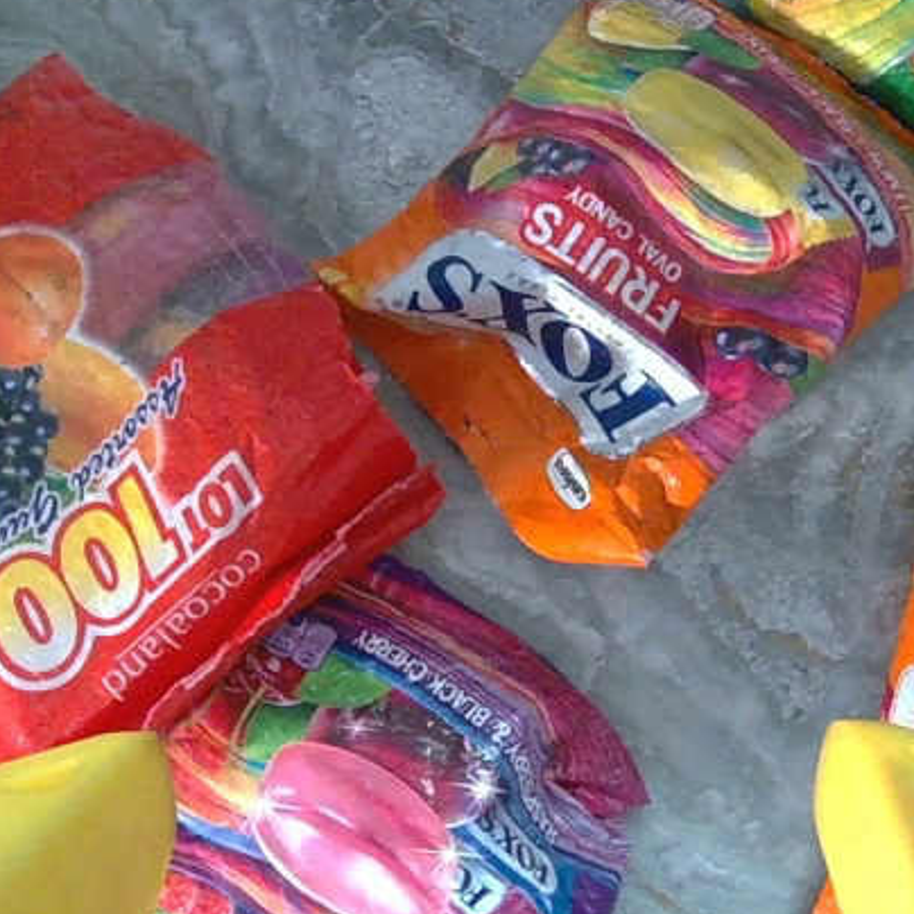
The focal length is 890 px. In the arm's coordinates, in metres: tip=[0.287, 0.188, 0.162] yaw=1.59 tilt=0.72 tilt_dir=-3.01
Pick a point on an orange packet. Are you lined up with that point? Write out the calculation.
Orange packet: pixel (664, 234)
Going straight down, the gripper lands at: (545, 724)
Gap right in the image ~ 0.034 m
Gap up in the image ~ 0.117 m
Image right, in the arm's axes = (cos(yaw), sin(yaw)) = (cos(1.59), sin(1.59)) = (-0.019, 1.000)
Image up, in the arm's axes = (-sin(yaw), cos(yaw)) = (-1.000, -0.019)
Move = gap right * image right + gap up * image up = 0.034 * (-0.019, 1.000) + 0.117 * (-1.000, -0.019) = (-0.118, 0.032) m
New position = tip + move = (0.287, 0.188) + (-0.118, 0.032) = (0.169, 0.220) m
Distance to move = sqrt((-0.118)**2 + 0.032**2) = 0.122 m
Lined up (within 0.02 m)? 0.122 >= 0.02, so no
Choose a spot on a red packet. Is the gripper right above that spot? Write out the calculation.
Red packet: pixel (53, 460)
Going straight down, the gripper lands at: (545, 724)
Gap right in the image ~ -0.110 m
Gap up in the image ~ 0.061 m
Image right, in the arm's axes = (cos(yaw), sin(yaw)) = (cos(1.59), sin(1.59)) = (-0.019, 1.000)
Image up, in the arm's axes = (-sin(yaw), cos(yaw)) = (-1.000, -0.019)
Move = gap right * image right + gap up * image up = -0.110 * (-0.019, 1.000) + 0.061 * (-1.000, -0.019) = (-0.059, -0.111) m
New position = tip + move = (0.287, 0.188) + (-0.059, -0.111) = (0.228, 0.077) m
Distance to move = sqrt((-0.059)**2 + (-0.111)**2) = 0.126 m
Lined up (within 0.02 m)? 0.126 >= 0.02, so no
